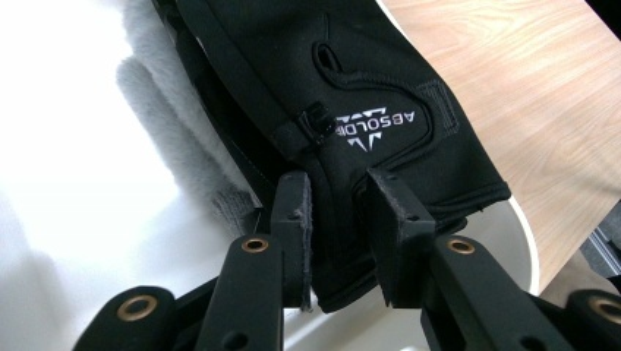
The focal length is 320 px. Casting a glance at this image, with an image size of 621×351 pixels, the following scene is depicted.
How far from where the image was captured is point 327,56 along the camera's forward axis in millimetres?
134

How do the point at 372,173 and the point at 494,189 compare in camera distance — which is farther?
the point at 494,189

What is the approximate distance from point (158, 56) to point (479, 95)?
298 mm

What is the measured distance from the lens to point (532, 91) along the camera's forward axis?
35.7 centimetres

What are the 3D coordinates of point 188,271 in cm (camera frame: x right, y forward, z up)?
(-6.8, 17.6, -5.3)

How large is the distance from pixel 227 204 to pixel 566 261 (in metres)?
0.29

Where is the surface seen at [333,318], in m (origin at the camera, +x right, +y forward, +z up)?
(0.014, 0.194, -0.087)

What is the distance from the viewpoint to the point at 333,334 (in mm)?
191

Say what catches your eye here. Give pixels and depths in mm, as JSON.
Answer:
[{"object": "glove", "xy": [381, 95], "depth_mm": 132}]

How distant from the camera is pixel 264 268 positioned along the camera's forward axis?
0.208ft

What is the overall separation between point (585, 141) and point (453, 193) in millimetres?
354

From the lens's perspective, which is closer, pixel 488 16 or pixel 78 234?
pixel 78 234

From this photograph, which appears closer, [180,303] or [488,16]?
[180,303]

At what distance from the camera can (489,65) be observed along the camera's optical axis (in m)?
0.35

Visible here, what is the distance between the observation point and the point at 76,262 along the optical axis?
0.16m

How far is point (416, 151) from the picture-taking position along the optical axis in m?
0.13

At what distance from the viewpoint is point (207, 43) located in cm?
11.6

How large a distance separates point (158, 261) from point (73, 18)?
0.17m
